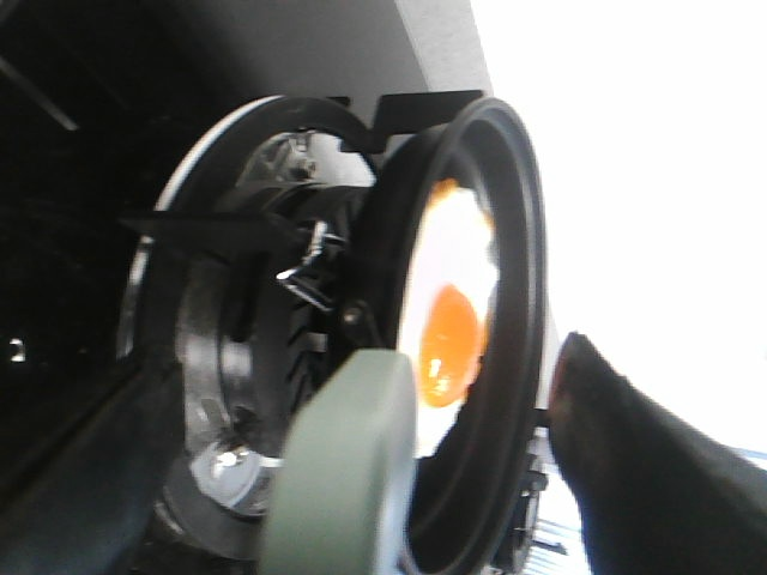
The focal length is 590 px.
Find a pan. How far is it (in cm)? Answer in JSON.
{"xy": [514, 324], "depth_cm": 27.8}
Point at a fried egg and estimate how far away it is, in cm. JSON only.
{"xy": [454, 316], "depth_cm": 21.9}
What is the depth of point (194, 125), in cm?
19.8
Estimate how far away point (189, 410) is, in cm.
19.2
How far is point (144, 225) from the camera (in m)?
0.157
